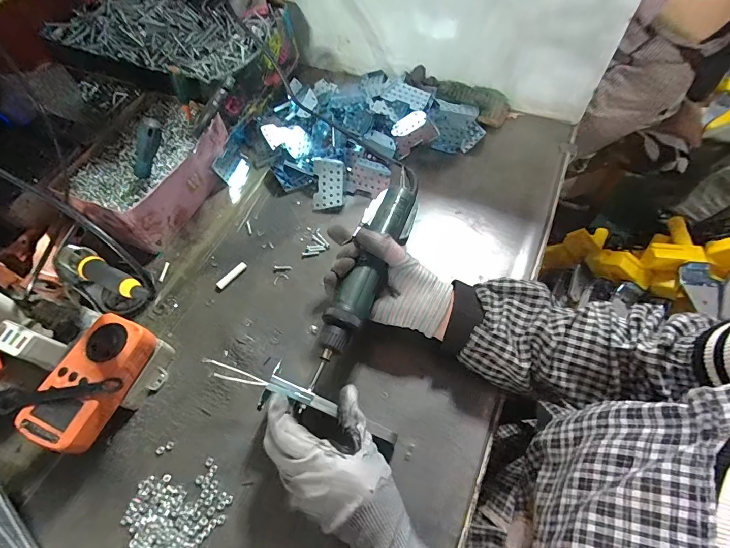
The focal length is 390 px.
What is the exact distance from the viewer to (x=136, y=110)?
23.14 inches

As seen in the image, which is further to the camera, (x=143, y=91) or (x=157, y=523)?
(x=143, y=91)

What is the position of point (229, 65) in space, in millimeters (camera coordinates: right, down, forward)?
(-214, -328, 612)

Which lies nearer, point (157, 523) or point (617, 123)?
point (157, 523)

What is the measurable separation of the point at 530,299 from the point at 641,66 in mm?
1099

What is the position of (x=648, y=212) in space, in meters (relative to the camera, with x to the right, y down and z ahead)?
(1.099, -0.240, 1.506)

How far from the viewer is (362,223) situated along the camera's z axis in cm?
44.7

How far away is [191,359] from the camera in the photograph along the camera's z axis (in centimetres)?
45.2

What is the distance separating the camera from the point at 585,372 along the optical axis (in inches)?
15.11

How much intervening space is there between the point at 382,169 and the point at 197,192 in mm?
272

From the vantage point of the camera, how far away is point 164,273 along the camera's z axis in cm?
52.2

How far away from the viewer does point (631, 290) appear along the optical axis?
101.2cm

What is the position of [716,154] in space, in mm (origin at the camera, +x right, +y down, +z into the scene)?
(1209, -411, 1337)

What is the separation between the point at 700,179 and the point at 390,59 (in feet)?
4.187

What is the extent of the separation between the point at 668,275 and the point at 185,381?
43.24 inches

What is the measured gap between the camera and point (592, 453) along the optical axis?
27.3 centimetres

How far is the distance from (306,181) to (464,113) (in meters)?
0.274

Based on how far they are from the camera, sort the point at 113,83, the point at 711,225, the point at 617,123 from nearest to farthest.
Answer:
the point at 113,83 < the point at 617,123 < the point at 711,225

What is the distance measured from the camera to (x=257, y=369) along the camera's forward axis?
443 millimetres

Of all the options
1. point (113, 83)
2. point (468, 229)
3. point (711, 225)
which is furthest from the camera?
point (711, 225)

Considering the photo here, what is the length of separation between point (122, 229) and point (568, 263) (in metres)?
1.171

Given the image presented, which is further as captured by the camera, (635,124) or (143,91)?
(635,124)

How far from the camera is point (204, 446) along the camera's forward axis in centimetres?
40.5
